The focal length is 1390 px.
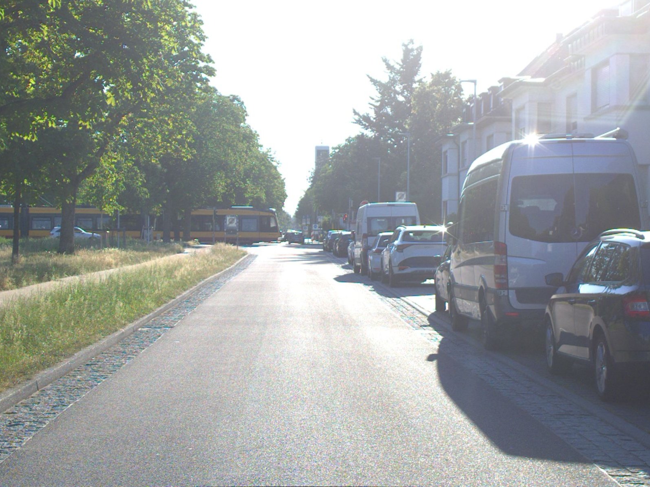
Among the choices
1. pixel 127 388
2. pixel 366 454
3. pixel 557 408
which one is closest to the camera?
pixel 366 454

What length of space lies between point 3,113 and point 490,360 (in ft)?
51.9

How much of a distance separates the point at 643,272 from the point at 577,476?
343 cm

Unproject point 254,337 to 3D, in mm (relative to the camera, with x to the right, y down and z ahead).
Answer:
(-992, 1306, 19470)

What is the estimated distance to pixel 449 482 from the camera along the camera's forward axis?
8183 millimetres

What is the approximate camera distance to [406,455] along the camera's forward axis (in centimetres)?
906

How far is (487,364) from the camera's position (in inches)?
637

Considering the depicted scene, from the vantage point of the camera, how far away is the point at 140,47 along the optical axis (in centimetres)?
2856

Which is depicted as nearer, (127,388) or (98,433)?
(98,433)

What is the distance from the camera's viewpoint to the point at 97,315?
19.8 metres

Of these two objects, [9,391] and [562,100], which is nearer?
[9,391]

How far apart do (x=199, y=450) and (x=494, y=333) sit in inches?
480

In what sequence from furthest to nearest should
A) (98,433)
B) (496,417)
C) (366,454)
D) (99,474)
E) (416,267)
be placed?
(416,267) > (496,417) > (98,433) > (366,454) > (99,474)

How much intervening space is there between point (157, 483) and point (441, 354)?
9.23 metres

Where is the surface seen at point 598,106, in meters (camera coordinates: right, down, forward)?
(8.30, -4.13, 42.43)

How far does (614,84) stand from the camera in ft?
135

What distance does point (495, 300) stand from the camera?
18.2 m

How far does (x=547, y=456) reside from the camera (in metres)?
9.32

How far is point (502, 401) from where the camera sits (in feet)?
40.2

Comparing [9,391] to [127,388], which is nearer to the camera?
[9,391]

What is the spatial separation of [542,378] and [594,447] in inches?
185

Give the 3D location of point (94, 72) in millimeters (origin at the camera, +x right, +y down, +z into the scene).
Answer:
(-4653, -3443, 28007)

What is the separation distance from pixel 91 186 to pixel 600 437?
42.5 metres
